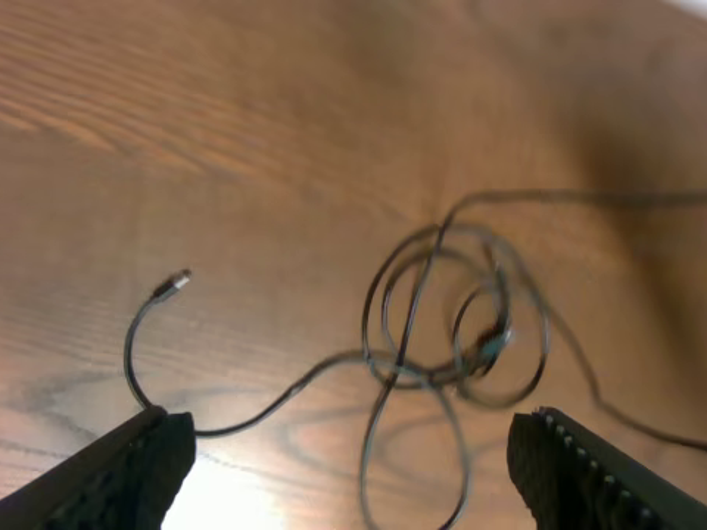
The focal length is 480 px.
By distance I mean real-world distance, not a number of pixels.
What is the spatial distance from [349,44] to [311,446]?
386 mm

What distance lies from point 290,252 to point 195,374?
138mm

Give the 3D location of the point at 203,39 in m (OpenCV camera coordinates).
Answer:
(-0.136, -0.205, 0.432)

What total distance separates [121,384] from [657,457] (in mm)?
575

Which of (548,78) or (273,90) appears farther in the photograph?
(548,78)

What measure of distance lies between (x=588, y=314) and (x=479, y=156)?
21.2 centimetres

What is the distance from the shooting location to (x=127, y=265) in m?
0.409

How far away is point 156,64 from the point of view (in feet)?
1.379

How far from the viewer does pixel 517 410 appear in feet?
1.638

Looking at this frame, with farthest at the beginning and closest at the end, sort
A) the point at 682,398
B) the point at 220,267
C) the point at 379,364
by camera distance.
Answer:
the point at 682,398, the point at 379,364, the point at 220,267

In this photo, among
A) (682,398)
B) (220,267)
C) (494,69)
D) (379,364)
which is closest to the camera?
(220,267)

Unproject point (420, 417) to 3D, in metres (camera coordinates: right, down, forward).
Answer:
(0.066, 0.151, 0.472)

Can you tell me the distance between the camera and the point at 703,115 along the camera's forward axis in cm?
57.5

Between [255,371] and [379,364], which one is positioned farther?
[379,364]

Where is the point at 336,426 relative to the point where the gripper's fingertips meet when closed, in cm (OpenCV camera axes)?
(-1.5, 11.8, 35.5)

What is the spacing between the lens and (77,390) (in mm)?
396

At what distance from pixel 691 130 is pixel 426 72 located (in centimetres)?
34.5

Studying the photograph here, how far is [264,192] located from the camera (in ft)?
1.445

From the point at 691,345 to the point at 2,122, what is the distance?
0.739 metres

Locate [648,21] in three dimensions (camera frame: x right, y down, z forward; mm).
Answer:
(349, -288, 560)

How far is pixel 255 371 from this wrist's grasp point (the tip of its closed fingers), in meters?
0.355

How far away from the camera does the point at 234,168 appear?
0.435 m

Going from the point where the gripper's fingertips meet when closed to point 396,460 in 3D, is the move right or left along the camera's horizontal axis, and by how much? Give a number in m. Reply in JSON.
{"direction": "right", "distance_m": 0.043}

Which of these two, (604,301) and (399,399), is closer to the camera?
(399,399)

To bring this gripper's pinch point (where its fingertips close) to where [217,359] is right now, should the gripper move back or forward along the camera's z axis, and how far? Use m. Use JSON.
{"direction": "forward", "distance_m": 0.330}

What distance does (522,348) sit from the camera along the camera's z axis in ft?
1.649

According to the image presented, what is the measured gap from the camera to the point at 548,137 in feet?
1.703
